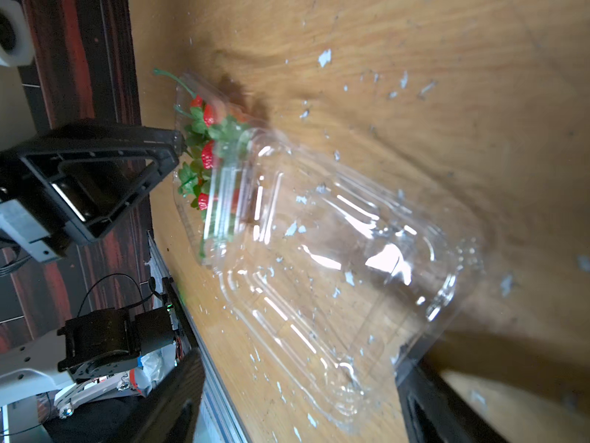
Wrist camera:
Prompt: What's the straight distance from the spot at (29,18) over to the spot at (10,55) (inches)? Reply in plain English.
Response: Around 19 inches, point to point.

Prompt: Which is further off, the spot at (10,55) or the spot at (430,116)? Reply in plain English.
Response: Looks like the spot at (10,55).

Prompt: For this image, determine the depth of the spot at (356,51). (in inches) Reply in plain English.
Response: About 4 inches from the camera.

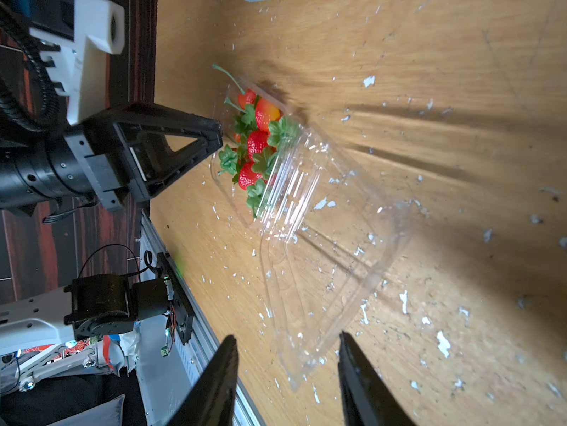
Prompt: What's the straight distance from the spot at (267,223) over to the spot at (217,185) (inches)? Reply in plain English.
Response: Around 4 inches, point to point.

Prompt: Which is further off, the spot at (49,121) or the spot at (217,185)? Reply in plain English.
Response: Looks like the spot at (217,185).

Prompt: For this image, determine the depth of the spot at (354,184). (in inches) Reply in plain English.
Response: About 6 inches from the camera.

